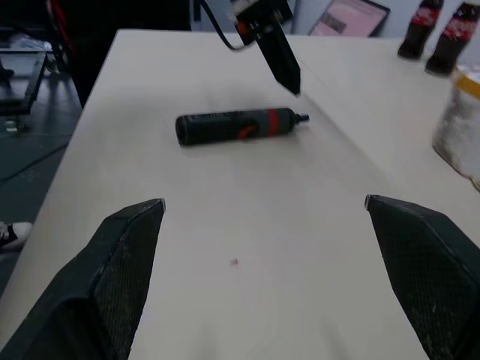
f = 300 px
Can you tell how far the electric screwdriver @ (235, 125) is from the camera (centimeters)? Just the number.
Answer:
35.1
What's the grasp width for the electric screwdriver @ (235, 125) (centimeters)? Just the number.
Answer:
3.4
